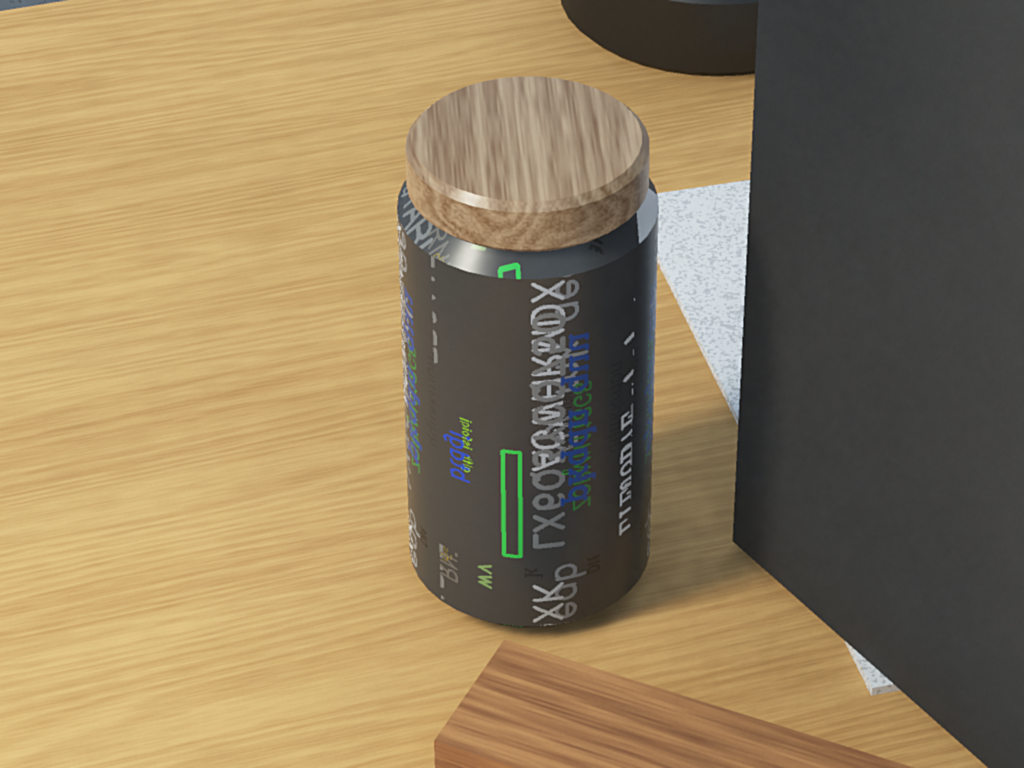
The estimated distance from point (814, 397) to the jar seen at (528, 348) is 0.080 m.
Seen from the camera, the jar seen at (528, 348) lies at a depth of 0.756 m.
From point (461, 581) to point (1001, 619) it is 0.150 m.
